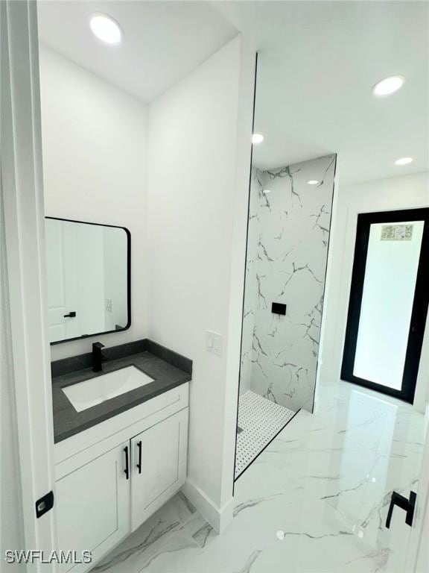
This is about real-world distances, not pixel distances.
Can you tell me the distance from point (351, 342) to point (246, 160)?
117 inches

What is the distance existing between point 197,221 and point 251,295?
1.62 metres

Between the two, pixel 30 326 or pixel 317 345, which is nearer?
pixel 30 326

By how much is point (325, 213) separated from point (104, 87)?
2.08 m

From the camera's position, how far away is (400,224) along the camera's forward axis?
9.29 ft

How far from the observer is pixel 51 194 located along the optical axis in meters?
1.39

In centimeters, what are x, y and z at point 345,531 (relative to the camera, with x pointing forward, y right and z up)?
(147, 82, -152)

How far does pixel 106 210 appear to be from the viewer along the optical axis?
164cm

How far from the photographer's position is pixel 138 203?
5.89 ft

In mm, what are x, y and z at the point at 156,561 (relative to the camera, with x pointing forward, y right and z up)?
(1288, -315, -1496)

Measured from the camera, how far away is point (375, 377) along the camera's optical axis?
310 cm

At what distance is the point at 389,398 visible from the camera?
2.95 metres

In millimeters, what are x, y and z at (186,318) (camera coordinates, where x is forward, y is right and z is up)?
(1562, -185, -214)

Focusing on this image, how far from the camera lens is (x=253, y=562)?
4.29ft

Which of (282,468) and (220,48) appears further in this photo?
(282,468)

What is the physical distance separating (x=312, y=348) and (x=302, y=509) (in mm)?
1333

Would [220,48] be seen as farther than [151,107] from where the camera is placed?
No

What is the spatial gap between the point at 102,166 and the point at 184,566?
2.41 m

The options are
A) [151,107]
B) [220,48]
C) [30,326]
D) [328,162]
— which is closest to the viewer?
[30,326]

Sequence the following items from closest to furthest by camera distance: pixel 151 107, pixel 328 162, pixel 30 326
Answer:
1. pixel 30 326
2. pixel 151 107
3. pixel 328 162

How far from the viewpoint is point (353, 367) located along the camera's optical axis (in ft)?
10.6

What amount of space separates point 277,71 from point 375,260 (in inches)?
99.8

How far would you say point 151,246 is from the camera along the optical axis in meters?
1.84
